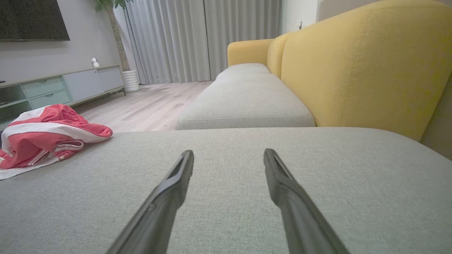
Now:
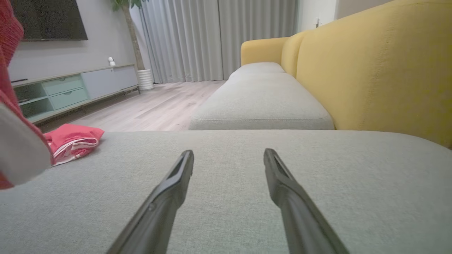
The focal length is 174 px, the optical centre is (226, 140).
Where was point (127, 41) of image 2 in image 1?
[111, 41]
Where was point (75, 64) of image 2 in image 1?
[56, 66]
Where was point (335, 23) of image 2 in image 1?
[316, 25]
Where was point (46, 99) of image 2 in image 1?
[26, 102]
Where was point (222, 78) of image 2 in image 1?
[210, 79]
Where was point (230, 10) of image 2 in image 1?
[216, 12]
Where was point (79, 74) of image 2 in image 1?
[61, 76]
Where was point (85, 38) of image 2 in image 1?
[67, 38]
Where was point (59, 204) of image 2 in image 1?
[43, 204]
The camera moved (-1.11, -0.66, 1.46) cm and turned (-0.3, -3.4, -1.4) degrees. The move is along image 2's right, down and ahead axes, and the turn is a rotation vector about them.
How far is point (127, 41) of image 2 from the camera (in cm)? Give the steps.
Same point in image 1: (111, 41)
Lens distortion: small
With the camera's turn undone = (111, 41) rotated by (0.3, 3.4, 1.4) degrees = (127, 41)
Shift in x = 127 - 127 = 0 px, too small to triangulate
Depth by eye ≈ 309.9 cm
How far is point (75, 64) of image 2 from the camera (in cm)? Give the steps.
Same point in image 1: (56, 66)
Lens distortion: too large to triangulate
Depth by eye ≈ 219.3 cm
